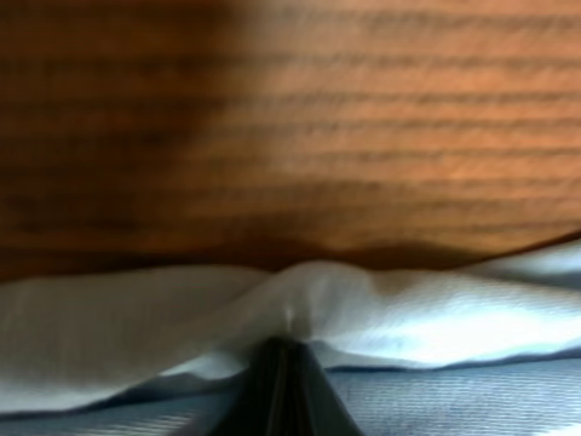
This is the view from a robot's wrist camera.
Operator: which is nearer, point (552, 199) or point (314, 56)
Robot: point (314, 56)
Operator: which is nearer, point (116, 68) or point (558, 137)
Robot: point (116, 68)
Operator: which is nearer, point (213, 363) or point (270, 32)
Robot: point (270, 32)
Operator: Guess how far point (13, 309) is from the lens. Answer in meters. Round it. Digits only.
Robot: 0.09
